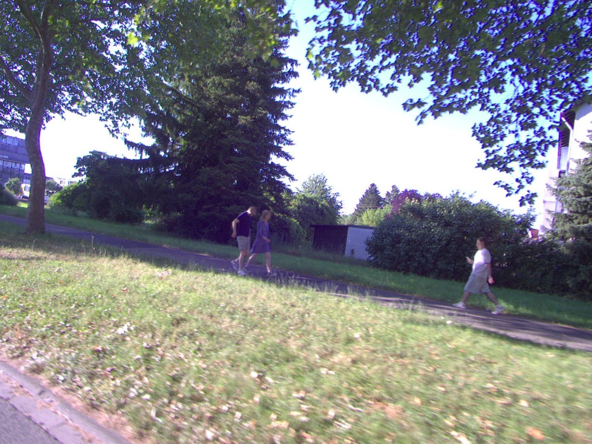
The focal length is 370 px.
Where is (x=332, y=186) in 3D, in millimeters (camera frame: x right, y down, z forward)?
(5075, -4818, 52610)

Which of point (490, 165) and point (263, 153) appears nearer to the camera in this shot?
point (490, 165)

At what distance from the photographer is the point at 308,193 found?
50949 millimetres

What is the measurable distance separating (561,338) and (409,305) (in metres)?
2.78

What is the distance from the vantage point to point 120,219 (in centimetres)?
3524

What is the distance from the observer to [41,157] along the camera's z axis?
11.5 m

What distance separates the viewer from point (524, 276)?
61.1 feet

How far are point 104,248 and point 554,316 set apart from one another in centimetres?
1235

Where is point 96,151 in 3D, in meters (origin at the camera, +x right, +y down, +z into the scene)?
(-21.00, -7.16, 37.25)

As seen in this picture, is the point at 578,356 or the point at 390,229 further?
the point at 390,229

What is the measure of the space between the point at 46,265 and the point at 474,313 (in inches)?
370

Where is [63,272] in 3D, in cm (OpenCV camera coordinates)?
(-451, 94, 681)

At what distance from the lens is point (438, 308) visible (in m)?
8.59

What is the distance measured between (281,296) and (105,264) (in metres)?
4.33

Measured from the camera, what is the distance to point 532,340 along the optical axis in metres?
6.19

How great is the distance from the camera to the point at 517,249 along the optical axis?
19265 mm

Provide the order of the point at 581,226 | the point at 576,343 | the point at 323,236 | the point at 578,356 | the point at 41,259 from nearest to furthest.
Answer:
1. the point at 578,356
2. the point at 576,343
3. the point at 41,259
4. the point at 581,226
5. the point at 323,236

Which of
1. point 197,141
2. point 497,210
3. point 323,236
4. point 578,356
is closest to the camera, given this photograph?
point 578,356

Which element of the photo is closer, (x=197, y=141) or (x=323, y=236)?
(x=197, y=141)

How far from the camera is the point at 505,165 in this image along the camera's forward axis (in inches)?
383

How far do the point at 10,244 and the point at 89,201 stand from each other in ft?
104

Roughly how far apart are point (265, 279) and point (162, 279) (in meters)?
2.79

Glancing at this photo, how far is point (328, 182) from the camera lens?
5171 cm
